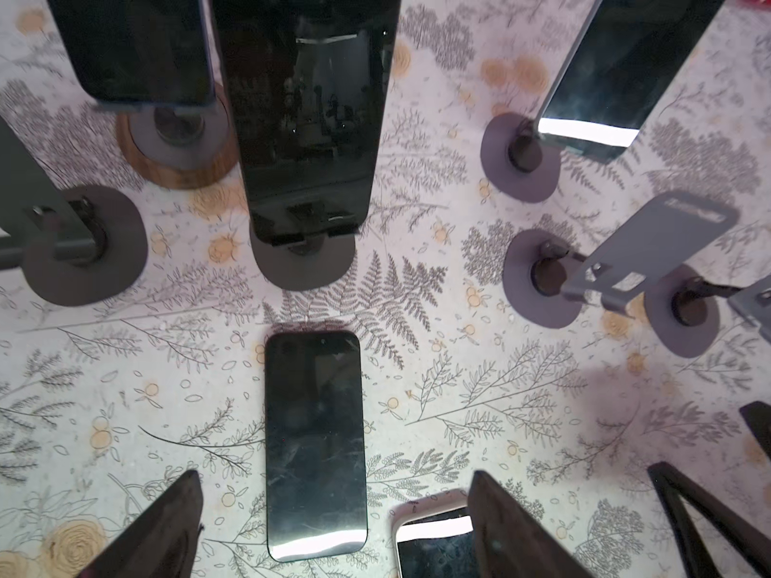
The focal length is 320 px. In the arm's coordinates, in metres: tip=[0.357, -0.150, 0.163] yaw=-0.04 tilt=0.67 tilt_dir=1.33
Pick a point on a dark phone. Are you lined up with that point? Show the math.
Dark phone: at (314, 450)
Where the gripper would land, going straight down: (302, 418)
Gap right in the picture ≈ 0.009 m
Gap up in the picture ≈ -0.021 m
Picture right, in the arm's axes = (cos(yaw), sin(yaw)) = (cos(-0.04), sin(-0.04)) = (0.999, -0.040)
Picture up, in the arm's axes = (-sin(yaw), cos(yaw)) = (0.040, 0.999)
Move = gap right × picture right + gap up × picture up = 0.009 × (0.999, -0.040) + (-0.021) × (0.040, 0.999) = (0.008, -0.021) m
Target = tip + move = (0.357, -0.150) + (0.008, -0.021) = (0.365, -0.171) m
Length of the move = √(0.008² + (-0.021)²) = 0.022 m
Lined up (within 0.02 m)? 0.022 ≥ 0.02, so no
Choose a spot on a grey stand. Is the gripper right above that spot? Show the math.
Grey stand: at (541, 179)
Where the gripper would land, going straight down: (302, 418)
Gap right in the picture ≈ 0.223 m
Gap up in the picture ≈ 0.197 m
Picture right, in the arm's axes = (cos(yaw), sin(yaw)) = (cos(-0.04), sin(-0.04)) = (0.999, -0.040)
Picture up, in the arm's axes = (-sin(yaw), cos(yaw)) = (0.040, 0.999)
Move = gap right × picture right + gap up × picture up = 0.223 × (0.999, -0.040) + 0.197 × (0.040, 0.999) = (0.231, 0.188) m
Target = tip + move = (0.357, -0.150) + (0.231, 0.188) = (0.588, 0.038) m
Length of the move = √(0.231² + 0.188²) = 0.298 m
Lined up (within 0.02 m)? 0.298 ≥ 0.02, so no
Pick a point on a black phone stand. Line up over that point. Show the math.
Black phone stand: at (304, 268)
Where the gripper would land, going straight down: (302, 418)
Gap right in the picture ≈ 0.000 m
Gap up in the picture ≈ 0.106 m
Picture right, in the arm's axes = (cos(yaw), sin(yaw)) = (cos(-0.04), sin(-0.04)) = (0.999, -0.040)
Picture up, in the arm's axes = (-sin(yaw), cos(yaw)) = (0.040, 0.999)
Move = gap right × picture right + gap up × picture up = 0.000 × (0.999, -0.040) + 0.106 × (0.040, 0.999) = (0.004, 0.106) m
Target = tip + move = (0.357, -0.150) + (0.004, 0.106) = (0.361, -0.044) m
Length of the move = √(0.004² + 0.106²) = 0.106 m
Lined up already (within 0.02 m)? 0.106 ≥ 0.02, so no
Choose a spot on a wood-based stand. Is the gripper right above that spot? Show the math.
Wood-based stand: at (181, 159)
Where the gripper would land, going straight down: (302, 418)
Gap right in the picture ≈ -0.095 m
Gap up in the picture ≈ 0.178 m
Picture right, in the arm's axes = (cos(yaw), sin(yaw)) = (cos(-0.04), sin(-0.04)) = (0.999, -0.040)
Picture up, in the arm's axes = (-sin(yaw), cos(yaw)) = (0.040, 0.999)
Move = gap right × picture right + gap up × picture up = -0.095 × (0.999, -0.040) + 0.178 × (0.040, 0.999) = (-0.088, 0.182) m
Target = tip + move = (0.357, -0.150) + (-0.088, 0.182) = (0.269, 0.032) m
Length of the move = √((-0.088)² + 0.182²) = 0.202 m
Lined up (within 0.02 m)? 0.202 ≥ 0.02, so no
